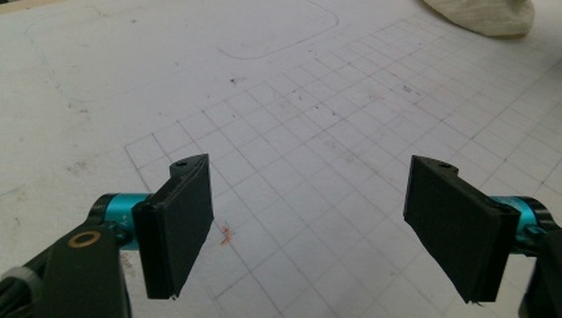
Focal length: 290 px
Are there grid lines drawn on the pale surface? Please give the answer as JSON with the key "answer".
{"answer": "yes"}
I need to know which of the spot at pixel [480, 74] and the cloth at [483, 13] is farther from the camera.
The cloth at [483, 13], by depth.
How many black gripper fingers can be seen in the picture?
There are two black gripper fingers.
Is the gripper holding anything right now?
No, it's empty.
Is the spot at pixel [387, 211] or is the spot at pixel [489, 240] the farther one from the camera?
The spot at pixel [387, 211] is the farther one.
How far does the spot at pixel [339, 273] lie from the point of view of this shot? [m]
Somewhere near 0.143 meters.
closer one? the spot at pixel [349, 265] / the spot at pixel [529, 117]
The spot at pixel [349, 265], it seems.
